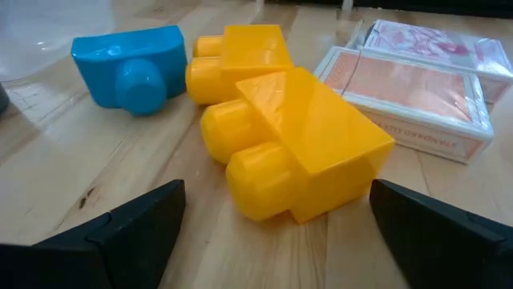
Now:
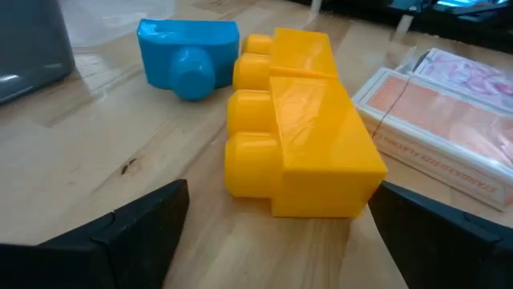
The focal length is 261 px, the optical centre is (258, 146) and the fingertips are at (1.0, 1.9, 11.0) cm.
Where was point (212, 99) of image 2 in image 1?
[166, 110]
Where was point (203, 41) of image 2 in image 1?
[147, 50]
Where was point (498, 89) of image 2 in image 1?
[442, 49]
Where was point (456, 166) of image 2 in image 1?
[418, 130]
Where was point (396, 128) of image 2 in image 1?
[354, 103]
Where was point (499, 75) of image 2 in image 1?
[441, 36]
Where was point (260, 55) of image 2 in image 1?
[213, 57]
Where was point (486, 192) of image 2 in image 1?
[449, 148]
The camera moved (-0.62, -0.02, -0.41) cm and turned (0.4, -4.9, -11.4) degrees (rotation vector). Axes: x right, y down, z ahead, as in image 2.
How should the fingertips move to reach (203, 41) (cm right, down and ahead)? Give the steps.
In image 1: (147, 50)
Lens distortion: small, but the shift is too small to rely on once the turn is undone
Estimated depth ≈ 15.4 cm
Right of the camera = (x − centre x) × depth / focal length = (203 − 258) × 15.4 / 261 = -3.2 cm
Down from the camera = (y − centre y) × depth / focal length = (41 − 146) × 15.4 / 261 = -6.2 cm
Offset = (right, down, depth) − fingertips = (-3.2, -6.2, 15.4) − (1.0, 1.9, 11.0) = (-4.2, -8.1, 4.4) cm
Between the fingers? no
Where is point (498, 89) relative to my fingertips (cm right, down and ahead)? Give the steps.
In image 1: (442, 49)
Lens distortion: small
Without the rotation = (442, 49) rotated by (-0.4, 4.9, 11.4) degrees = (494, 87)
Disparity in x = 494 − 498 = -4 px, too small to triangulate
Estimated depth ≈ 17.7 cm
Right of the camera ≈ 16.5 cm
Down from the camera ≈ -4.0 cm
Offset = (right, down, depth) − fingertips = (16.5, -4.0, 17.7) − (1.0, 1.9, 11.0) = (15.5, -5.9, 6.7) cm
Between the fingers? no
